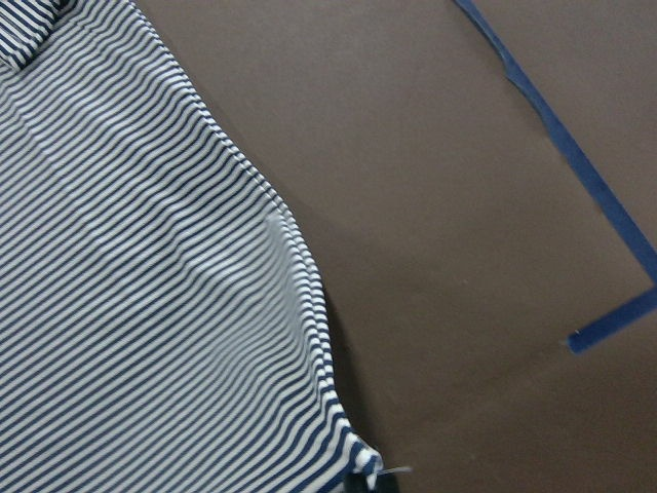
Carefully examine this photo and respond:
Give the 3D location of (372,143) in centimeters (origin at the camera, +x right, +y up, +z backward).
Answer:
(2.5, 6.1, -28.6)

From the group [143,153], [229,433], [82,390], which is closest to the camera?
[229,433]

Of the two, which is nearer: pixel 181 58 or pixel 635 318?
pixel 635 318

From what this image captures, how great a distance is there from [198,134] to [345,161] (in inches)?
3.55

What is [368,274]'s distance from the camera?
0.907ft

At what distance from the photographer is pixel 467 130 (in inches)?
10.87

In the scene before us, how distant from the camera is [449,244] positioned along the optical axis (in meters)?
0.270

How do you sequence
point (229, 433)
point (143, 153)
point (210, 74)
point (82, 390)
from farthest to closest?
point (210, 74), point (143, 153), point (82, 390), point (229, 433)

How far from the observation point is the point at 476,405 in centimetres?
25.7

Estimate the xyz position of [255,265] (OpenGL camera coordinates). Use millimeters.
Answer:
(-42, -12, -266)

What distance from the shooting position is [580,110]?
0.266 meters

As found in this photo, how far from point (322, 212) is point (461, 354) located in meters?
0.114

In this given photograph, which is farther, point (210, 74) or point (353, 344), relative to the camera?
point (210, 74)

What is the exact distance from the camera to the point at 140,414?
0.252 metres

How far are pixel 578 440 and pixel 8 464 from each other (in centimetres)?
30.2

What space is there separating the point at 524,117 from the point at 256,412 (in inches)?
8.55

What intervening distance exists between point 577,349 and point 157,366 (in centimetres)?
22.6

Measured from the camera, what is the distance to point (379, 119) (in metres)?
0.287

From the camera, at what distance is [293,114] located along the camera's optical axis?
0.974 ft

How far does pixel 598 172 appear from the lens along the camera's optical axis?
10.24 inches

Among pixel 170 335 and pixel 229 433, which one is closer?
pixel 229 433

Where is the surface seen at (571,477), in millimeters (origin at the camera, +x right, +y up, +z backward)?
(124, -120, -244)

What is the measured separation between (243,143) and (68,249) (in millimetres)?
124
